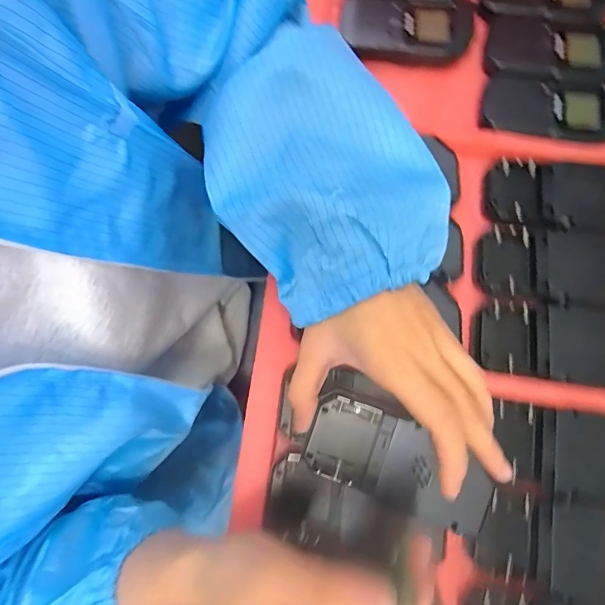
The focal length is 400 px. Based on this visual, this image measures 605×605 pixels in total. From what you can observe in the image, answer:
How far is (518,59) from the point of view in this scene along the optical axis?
32.5cm

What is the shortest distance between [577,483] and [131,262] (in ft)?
1.09

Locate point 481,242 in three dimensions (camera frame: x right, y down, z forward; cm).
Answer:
(14.1, -4.8, 30.4)

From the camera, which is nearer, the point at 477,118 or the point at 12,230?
the point at 12,230

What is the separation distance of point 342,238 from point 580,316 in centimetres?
19.7

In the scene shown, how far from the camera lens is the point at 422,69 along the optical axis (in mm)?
344

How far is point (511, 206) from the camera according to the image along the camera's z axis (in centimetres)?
30.2

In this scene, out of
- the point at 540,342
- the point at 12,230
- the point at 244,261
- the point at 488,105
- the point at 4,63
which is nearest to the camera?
the point at 4,63

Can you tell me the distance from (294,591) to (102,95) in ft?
0.87

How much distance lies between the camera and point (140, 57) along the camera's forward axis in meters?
0.25

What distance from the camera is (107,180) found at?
0.814 ft

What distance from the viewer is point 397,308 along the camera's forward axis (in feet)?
0.76

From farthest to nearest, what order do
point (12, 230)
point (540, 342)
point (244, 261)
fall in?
point (244, 261)
point (540, 342)
point (12, 230)

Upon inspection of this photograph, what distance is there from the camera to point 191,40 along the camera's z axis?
0.860 ft

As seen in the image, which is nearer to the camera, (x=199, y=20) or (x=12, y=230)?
(x=12, y=230)

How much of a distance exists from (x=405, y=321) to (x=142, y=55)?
22.9 centimetres

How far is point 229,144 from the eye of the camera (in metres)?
0.26

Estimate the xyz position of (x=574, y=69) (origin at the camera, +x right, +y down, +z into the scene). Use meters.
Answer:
(0.228, -0.195, 0.312)

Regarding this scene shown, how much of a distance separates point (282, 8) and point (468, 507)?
34.7cm

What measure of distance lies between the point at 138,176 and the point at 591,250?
1.086 feet

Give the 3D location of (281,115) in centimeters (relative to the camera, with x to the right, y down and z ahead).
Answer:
(-1.2, -12.1, 25.3)

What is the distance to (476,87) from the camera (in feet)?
1.08

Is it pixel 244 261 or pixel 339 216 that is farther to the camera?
pixel 244 261
